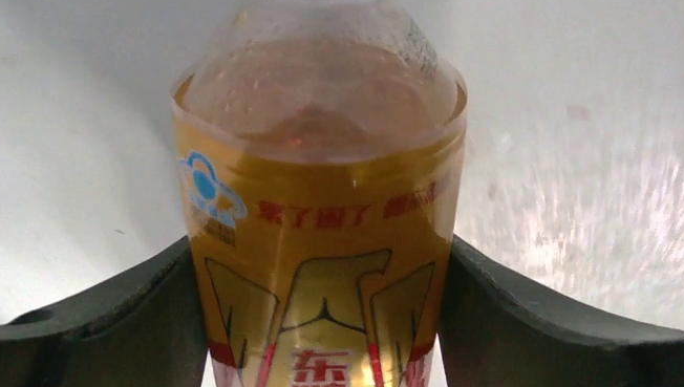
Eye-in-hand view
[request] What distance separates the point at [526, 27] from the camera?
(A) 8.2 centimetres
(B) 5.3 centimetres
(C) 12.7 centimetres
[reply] (C)
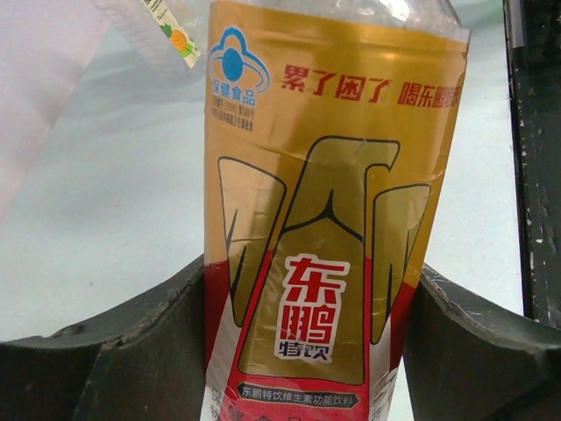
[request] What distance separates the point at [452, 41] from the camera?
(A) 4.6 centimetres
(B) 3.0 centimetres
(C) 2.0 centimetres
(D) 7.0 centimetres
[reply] (D)
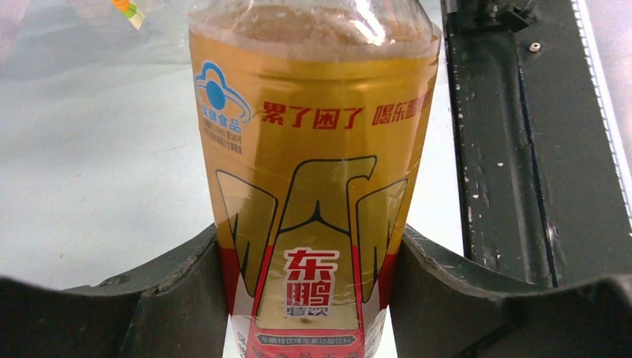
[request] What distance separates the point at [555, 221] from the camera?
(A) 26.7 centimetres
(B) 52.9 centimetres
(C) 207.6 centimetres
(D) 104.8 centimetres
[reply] (A)
